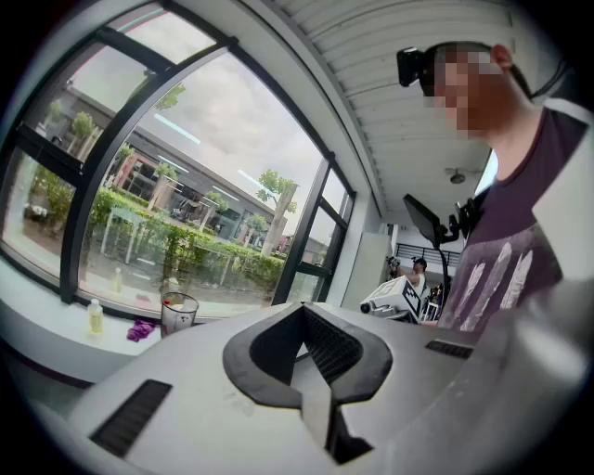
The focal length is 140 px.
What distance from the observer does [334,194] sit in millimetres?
1872

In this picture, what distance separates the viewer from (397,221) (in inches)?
104.01

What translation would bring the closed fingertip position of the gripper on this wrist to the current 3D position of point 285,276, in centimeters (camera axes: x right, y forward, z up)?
(-15.5, 123.3, -33.6)

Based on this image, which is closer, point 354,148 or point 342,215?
point 354,148

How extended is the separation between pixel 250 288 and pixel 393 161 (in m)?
2.40

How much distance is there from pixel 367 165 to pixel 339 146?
0.52 meters

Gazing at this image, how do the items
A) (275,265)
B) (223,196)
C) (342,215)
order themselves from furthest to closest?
1. (342,215)
2. (275,265)
3. (223,196)

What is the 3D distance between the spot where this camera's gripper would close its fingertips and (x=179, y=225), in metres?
1.06

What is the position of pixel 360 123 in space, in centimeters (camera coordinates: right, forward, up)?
(71.1, 131.1, 134.7)

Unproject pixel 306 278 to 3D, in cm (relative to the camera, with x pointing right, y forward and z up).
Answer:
(8.0, 170.2, -51.6)

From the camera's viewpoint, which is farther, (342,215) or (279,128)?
(342,215)

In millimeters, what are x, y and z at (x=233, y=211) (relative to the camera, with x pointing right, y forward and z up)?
(-520, 1018, 206)

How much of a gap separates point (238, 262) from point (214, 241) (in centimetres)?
25.6

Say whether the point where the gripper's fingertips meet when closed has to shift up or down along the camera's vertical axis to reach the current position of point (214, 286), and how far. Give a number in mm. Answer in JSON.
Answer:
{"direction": "down", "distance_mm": 331}

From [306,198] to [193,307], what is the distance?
4.588 ft

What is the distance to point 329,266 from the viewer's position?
1.94 meters

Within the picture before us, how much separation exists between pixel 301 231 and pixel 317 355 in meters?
1.33

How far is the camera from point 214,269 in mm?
965

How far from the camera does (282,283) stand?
1.34 meters

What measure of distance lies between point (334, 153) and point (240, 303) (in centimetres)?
197.2

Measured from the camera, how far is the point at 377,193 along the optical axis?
218.9 cm

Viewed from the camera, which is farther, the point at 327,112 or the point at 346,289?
the point at 346,289

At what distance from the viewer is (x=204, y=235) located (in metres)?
0.89

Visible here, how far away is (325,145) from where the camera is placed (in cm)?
151.0

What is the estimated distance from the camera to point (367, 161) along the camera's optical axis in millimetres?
1631

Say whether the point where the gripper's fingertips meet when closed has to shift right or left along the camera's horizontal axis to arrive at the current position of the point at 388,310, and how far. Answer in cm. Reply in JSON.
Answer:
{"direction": "right", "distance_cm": 13.6}

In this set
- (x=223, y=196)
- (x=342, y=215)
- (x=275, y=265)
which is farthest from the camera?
(x=342, y=215)
